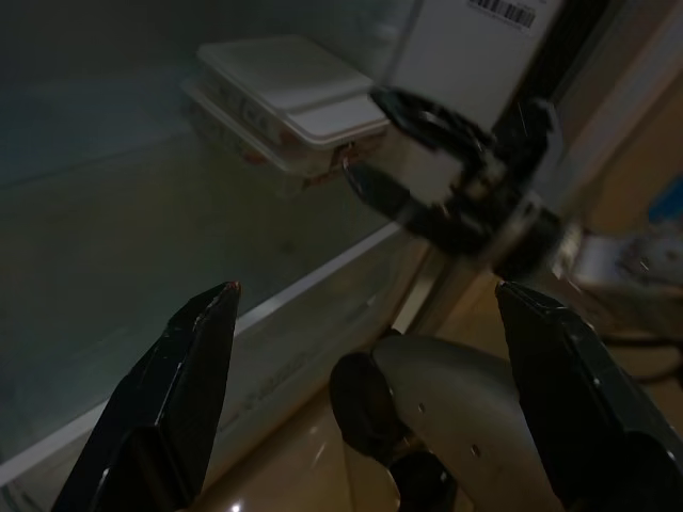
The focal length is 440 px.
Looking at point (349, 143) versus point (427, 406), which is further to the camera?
point (349, 143)

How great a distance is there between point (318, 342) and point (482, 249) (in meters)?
0.298

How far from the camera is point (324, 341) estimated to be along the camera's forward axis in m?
0.540

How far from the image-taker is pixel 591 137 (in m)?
0.376

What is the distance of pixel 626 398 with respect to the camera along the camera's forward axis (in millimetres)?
69

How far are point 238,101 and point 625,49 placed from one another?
13.32 inches

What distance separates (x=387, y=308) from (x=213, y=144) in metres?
0.337

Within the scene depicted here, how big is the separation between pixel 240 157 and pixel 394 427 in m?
0.310

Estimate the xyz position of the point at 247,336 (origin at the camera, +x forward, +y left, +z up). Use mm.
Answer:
(366, 84, -71)

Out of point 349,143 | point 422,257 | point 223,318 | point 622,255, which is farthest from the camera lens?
point 422,257

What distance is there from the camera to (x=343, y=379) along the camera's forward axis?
1.216 ft

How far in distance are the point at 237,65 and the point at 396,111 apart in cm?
21.4

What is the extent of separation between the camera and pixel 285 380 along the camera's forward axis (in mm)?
511

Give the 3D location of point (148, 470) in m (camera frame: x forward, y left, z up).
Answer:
(0.068, 0.031, -0.034)

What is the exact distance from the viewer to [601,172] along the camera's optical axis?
0.386 m

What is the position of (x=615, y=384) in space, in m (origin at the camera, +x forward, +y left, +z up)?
(0.071, -0.044, -0.022)

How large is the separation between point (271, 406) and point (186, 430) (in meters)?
0.481

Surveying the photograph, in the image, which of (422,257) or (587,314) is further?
(422,257)

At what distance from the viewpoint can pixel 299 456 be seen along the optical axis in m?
0.622

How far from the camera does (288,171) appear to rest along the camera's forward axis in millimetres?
416

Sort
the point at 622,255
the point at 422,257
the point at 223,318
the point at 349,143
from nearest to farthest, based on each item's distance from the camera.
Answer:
the point at 223,318 → the point at 622,255 → the point at 349,143 → the point at 422,257

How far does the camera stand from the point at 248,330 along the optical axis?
1.184ft

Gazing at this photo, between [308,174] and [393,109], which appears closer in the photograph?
[393,109]
